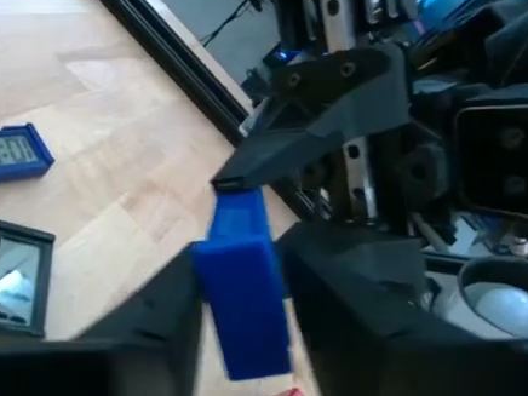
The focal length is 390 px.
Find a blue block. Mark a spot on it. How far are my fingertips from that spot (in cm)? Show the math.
Where the fingertips would meet: at (244, 254), depth: about 11.0 cm
Blue block: at (241, 285), depth: about 8.5 cm
Ahead = object depth - fingertip depth = 8.5 - 11.0 = -2.5 cm
Right of the fingertips: about -0.3 cm
Down from the fingertips: about 0.2 cm
Total distance = sqrt(ahead^2 + right^2 + down^2) = sqrt((-2.5)^2 + (-0.3)^2 + 0.2^2) = 2.5 cm
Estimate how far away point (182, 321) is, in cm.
6.8
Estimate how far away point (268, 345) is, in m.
0.088
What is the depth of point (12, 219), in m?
0.235
